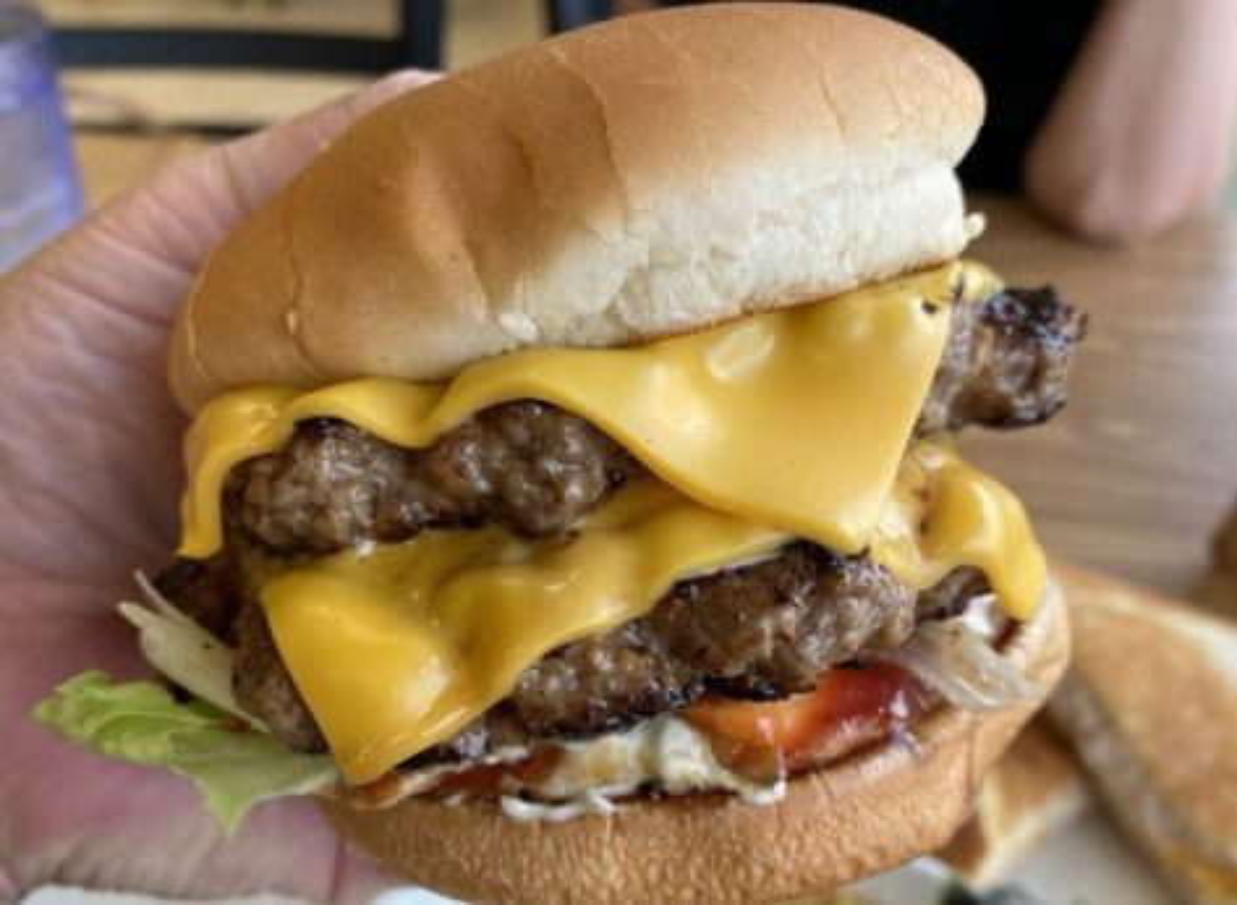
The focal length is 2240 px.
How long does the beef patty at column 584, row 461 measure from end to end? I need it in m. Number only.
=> 0.107
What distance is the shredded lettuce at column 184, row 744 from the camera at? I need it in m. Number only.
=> 0.292
